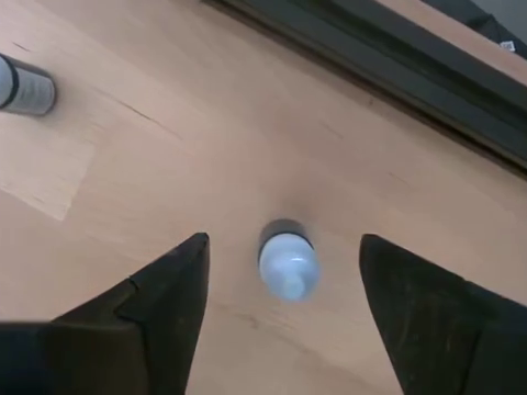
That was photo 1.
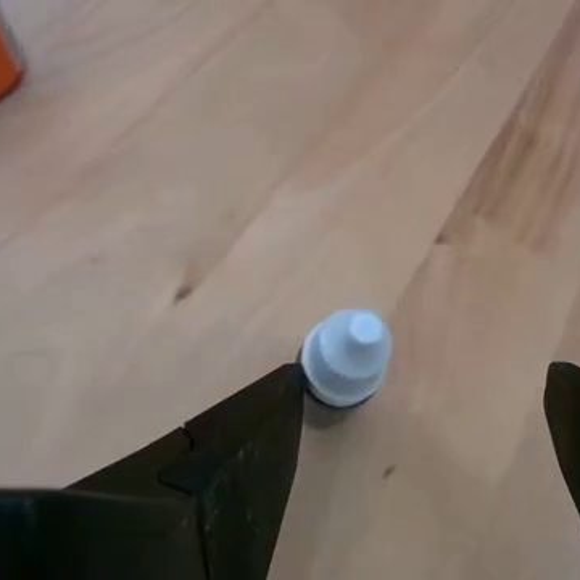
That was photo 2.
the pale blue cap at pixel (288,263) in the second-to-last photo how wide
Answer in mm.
To fit around the pale blue cap at pixel (288,263) in the second-to-last photo, the fingers should spread 18mm.
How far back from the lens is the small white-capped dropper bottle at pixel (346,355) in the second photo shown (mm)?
Along the camera's viewing axis, the small white-capped dropper bottle at pixel (346,355) in the second photo shown is 105mm out.
